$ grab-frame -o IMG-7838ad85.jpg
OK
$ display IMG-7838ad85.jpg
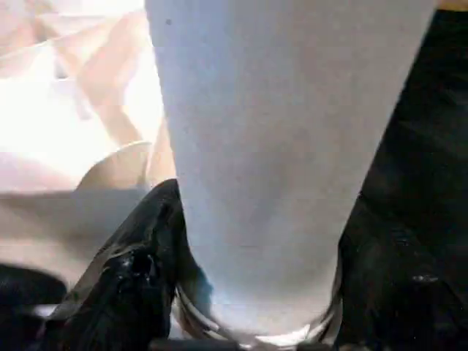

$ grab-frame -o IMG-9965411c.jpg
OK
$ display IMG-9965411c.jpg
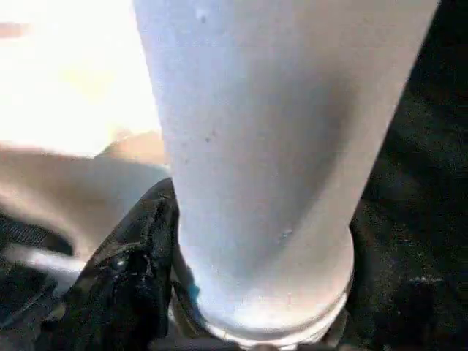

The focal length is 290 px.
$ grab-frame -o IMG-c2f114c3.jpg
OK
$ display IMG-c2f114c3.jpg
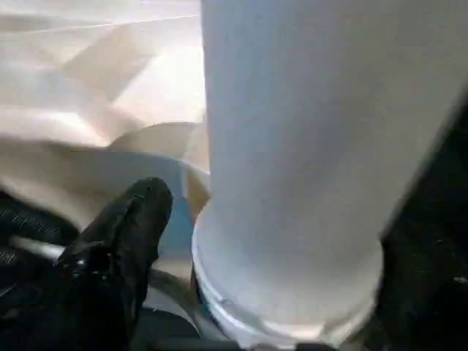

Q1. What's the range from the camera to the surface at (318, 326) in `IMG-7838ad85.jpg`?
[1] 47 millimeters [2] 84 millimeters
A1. 2

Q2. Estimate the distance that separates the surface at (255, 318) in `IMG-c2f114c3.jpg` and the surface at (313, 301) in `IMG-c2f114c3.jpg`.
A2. 18 millimeters

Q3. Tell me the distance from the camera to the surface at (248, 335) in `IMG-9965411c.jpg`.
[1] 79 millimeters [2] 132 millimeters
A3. 1

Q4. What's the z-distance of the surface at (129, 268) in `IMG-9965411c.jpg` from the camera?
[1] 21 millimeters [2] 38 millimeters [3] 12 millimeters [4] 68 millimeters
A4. 4

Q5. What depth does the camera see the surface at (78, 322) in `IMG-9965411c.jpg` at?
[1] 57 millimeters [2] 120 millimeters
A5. 1

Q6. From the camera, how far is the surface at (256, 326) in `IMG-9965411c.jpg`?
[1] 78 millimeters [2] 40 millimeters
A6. 1

